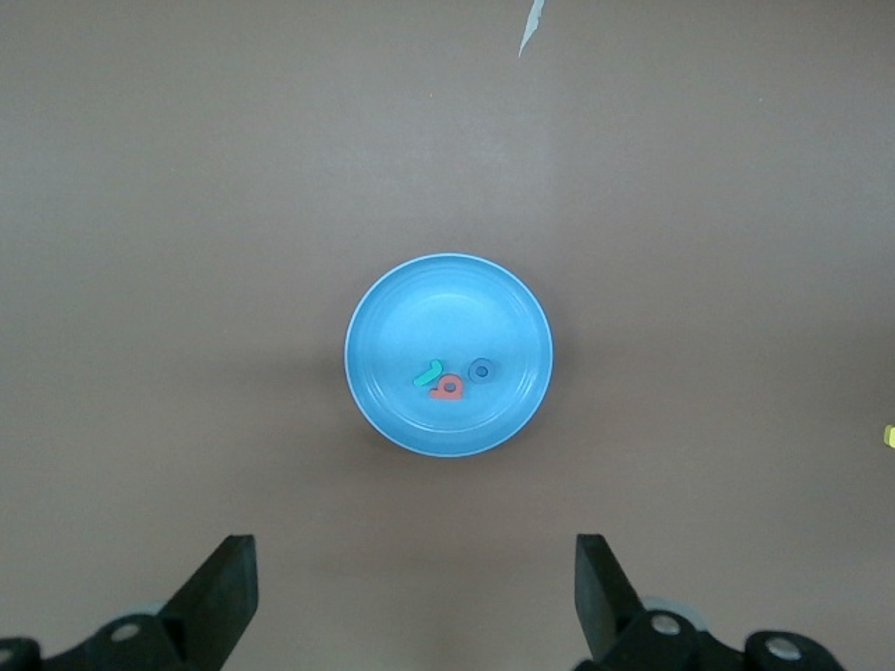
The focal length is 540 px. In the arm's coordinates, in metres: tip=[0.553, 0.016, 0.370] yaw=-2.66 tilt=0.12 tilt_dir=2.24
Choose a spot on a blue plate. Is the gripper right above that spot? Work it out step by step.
Blue plate: pixel (449, 345)
Going straight down, the gripper lands at: (432, 329)
Offset right in the image ≈ 0.017 m
Offset up in the image ≈ -0.018 m
Image right, in the arm's axes = (cos(yaw), sin(yaw)) = (cos(-2.66), sin(-2.66)) = (-0.886, -0.463)
Image up, in the arm's axes = (-sin(yaw), cos(yaw)) = (0.463, -0.886)
Move = offset right × image right + offset up × image up = 0.017 × (-0.886, -0.463) + (-0.018) × (0.463, -0.886) = (-0.023, 0.008) m
New position = tip + move = (0.553, 0.016) + (-0.023, 0.008) = (0.530, 0.024) m
Distance to move = √((-0.023)² + 0.008²) = 0.024 m
Lined up (within 0.02 m)? 0.024 ≥ 0.02, so no
